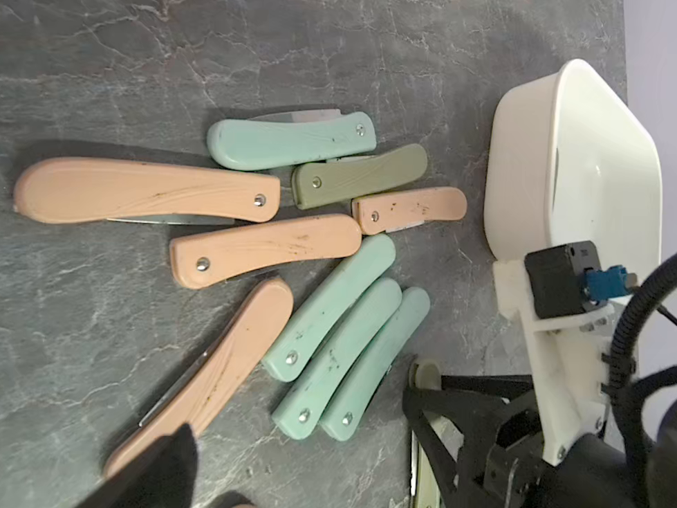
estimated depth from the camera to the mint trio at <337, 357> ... 24.9 cm.
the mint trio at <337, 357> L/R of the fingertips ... Left.
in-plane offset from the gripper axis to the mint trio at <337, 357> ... Left: 3.7 cm and down: 9.6 cm.
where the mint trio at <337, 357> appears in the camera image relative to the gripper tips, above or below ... Above.
